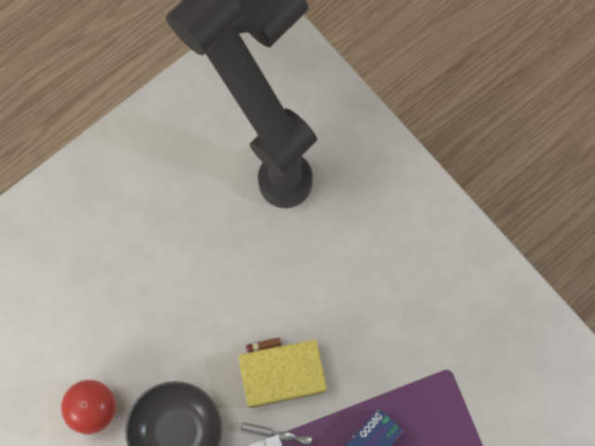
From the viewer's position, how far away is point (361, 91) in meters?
1.668

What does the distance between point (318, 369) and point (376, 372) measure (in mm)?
90

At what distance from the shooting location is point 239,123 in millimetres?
1657

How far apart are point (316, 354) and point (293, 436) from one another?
11.7cm

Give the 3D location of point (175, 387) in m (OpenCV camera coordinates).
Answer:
(-0.170, 0.230, 1.539)

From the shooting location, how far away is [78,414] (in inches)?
58.50

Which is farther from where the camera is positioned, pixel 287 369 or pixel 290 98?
pixel 290 98

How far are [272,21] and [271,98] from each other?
0.095m

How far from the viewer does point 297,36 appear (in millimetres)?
1691

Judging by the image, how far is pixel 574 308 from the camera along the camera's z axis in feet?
7.427

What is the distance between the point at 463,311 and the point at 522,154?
841mm

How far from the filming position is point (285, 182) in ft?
5.084

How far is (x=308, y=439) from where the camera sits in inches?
60.38

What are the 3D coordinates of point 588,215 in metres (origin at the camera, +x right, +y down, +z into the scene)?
(0.609, -0.017, 2.312)

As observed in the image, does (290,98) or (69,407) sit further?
(290,98)

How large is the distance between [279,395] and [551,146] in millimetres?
1076

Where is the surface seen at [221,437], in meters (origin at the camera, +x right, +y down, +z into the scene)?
(-0.104, 0.293, 1.513)

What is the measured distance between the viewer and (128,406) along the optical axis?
1.555 m

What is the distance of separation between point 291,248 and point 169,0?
3.336 feet

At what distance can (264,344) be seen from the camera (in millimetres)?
1561
